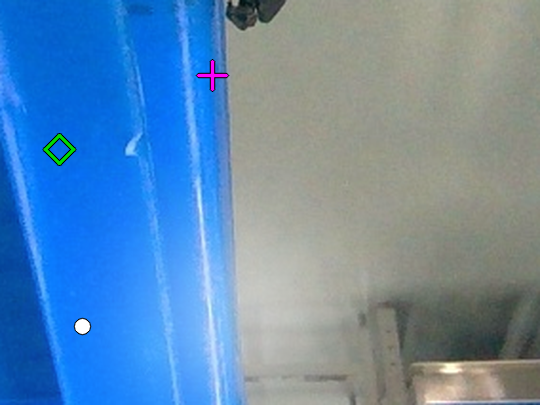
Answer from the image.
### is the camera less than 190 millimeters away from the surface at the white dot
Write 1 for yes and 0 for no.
1

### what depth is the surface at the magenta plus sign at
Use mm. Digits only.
86

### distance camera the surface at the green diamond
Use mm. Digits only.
78

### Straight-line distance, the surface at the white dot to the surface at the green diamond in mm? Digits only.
24

